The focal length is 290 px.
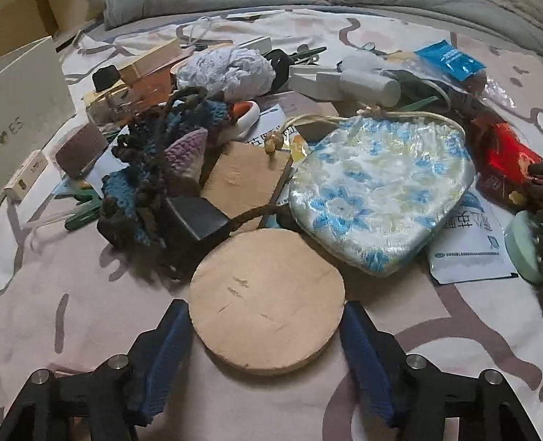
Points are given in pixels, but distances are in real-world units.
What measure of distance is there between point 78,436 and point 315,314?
0.424ft

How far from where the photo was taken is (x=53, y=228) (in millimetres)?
164

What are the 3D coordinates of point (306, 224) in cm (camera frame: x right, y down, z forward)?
(1.5, 0.2, 12.2)

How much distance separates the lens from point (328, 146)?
154mm

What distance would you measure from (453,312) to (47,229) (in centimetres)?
25.9

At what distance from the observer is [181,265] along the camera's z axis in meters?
0.122

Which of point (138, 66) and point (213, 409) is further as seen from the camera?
point (138, 66)

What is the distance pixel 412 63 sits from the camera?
0.720 feet

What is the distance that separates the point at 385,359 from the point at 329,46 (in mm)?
348

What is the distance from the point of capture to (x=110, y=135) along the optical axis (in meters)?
0.212

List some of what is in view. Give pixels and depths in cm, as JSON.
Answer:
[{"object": "round cork disc", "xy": [264, 307], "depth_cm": 10.8}, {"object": "blue floral pouch", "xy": [375, 191], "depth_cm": 12.4}]

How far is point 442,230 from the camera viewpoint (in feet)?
0.439

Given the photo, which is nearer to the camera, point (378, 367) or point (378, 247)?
point (378, 367)

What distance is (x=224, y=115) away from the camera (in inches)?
6.09

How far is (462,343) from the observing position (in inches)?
3.94

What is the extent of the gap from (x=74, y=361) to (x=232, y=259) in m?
0.101

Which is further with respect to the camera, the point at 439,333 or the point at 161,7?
the point at 161,7

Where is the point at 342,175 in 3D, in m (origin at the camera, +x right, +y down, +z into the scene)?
(0.034, -0.022, 0.134)
